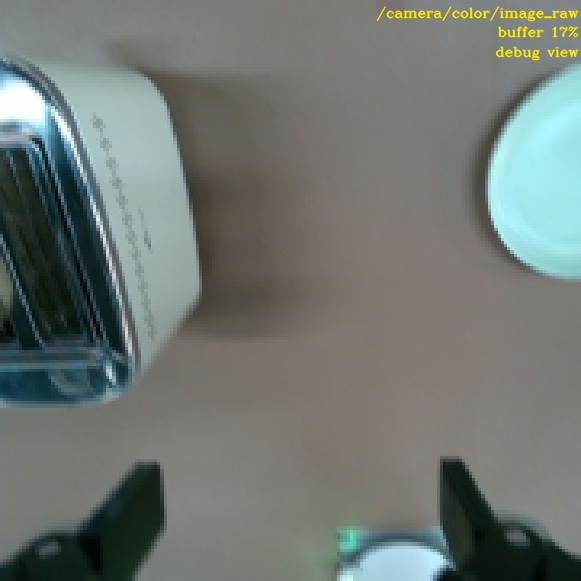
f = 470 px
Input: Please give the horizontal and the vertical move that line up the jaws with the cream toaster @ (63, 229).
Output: Left: 6.7 in / up: 3.7 in
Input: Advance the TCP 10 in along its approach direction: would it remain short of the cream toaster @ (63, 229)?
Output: No
